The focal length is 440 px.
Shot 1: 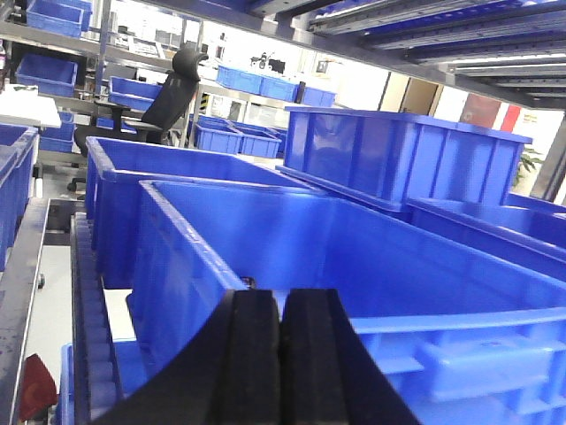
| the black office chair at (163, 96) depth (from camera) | 255 cm |
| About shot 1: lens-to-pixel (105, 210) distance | 58 cm |
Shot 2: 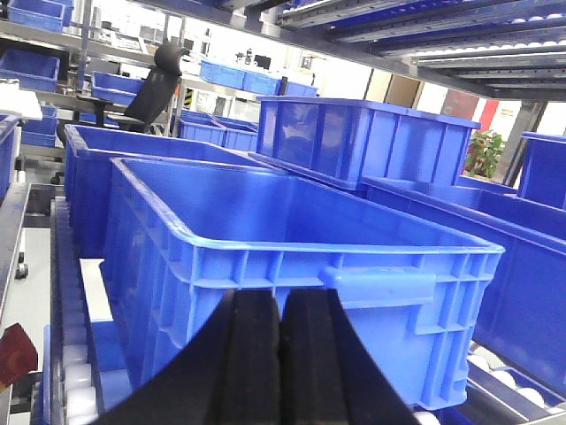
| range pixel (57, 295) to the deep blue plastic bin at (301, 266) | 39 cm |
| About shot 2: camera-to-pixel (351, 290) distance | 31 cm |
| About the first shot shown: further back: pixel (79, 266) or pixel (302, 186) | Pixel (302, 186) |
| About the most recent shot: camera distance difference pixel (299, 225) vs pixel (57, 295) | 18 cm |
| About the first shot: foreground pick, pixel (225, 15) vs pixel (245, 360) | Pixel (245, 360) |
